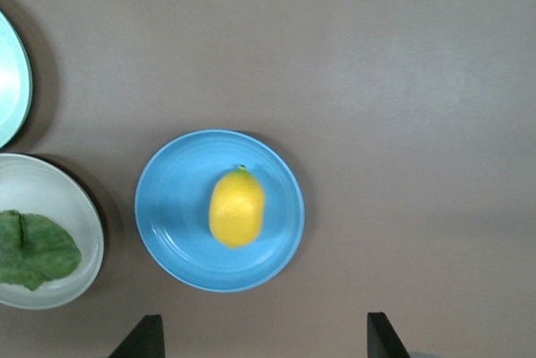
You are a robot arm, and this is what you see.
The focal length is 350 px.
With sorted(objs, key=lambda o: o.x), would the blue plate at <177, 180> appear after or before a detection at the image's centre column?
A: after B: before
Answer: B
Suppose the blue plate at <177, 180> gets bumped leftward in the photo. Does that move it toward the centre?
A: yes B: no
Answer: B
